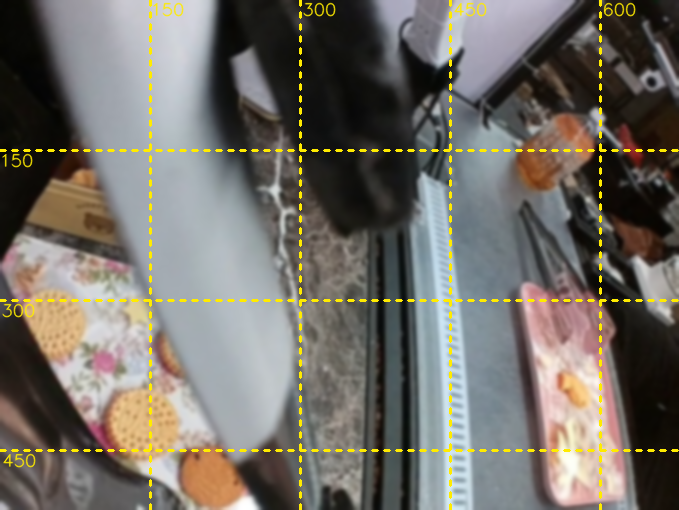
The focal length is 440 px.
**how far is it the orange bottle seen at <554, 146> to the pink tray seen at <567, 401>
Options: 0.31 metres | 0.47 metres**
0.47 metres

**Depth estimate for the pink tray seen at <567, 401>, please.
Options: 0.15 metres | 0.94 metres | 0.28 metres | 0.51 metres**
0.51 metres

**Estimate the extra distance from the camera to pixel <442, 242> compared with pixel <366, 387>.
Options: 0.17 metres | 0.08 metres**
0.17 metres

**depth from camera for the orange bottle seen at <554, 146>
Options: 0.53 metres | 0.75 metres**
0.75 metres

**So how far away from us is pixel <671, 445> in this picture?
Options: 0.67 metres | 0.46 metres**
0.67 metres

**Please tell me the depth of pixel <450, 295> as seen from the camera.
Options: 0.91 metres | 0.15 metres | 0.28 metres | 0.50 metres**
0.50 metres

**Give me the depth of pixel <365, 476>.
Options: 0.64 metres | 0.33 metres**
0.33 metres

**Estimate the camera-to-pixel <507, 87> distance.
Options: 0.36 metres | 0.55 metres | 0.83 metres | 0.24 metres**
0.83 metres

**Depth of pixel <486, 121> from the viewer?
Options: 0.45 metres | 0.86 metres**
0.86 metres

